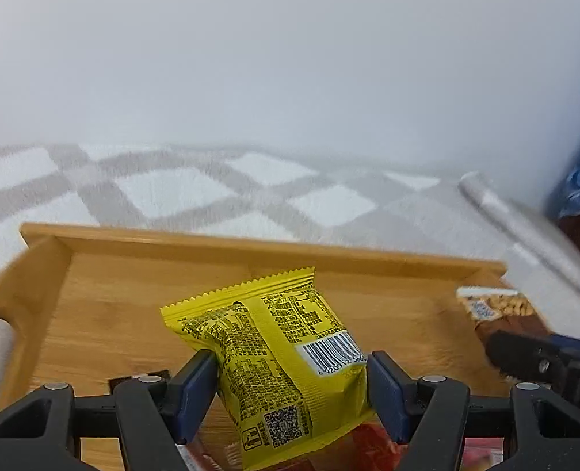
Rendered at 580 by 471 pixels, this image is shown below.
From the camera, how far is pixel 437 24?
42.8cm

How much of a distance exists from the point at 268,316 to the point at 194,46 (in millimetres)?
355

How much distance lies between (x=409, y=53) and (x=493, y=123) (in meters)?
0.17

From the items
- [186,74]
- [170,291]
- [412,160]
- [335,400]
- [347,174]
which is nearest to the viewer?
[335,400]

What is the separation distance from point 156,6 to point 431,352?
40.5cm

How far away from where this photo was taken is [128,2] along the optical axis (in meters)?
0.37

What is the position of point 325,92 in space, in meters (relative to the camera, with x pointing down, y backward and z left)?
(-0.164, -0.472, -0.041)

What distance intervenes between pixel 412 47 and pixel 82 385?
1.500ft

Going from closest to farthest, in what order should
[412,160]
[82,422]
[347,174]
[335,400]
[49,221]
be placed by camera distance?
1. [82,422]
2. [335,400]
3. [49,221]
4. [347,174]
5. [412,160]

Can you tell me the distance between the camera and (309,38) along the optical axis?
42.9 cm

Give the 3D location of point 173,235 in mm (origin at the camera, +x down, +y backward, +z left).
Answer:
(0, -287, 80)

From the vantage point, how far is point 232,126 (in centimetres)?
48.5

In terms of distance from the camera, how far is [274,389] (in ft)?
0.45

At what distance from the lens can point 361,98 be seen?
0.48m

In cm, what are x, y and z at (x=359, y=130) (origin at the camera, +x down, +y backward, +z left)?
(-12.9, -51.0, -8.5)

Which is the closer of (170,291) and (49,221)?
(170,291)

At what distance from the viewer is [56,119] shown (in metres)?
0.44

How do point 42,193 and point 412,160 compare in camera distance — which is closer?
point 42,193

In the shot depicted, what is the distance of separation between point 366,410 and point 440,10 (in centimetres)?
44.4

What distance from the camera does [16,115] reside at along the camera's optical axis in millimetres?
422

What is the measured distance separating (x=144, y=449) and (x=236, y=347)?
8.2cm

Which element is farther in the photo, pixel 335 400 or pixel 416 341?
pixel 416 341

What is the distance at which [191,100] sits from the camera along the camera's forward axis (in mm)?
456
